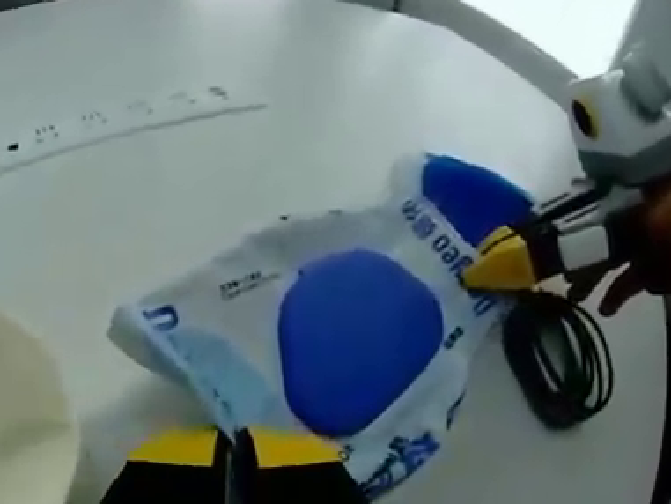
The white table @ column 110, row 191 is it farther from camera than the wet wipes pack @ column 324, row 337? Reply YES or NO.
YES

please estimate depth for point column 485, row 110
The camera is 53.4 centimeters from point column 485, row 110.

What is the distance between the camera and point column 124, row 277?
Around 17.3 centimeters.

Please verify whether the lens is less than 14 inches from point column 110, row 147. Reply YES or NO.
YES

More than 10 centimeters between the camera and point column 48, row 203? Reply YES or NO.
YES

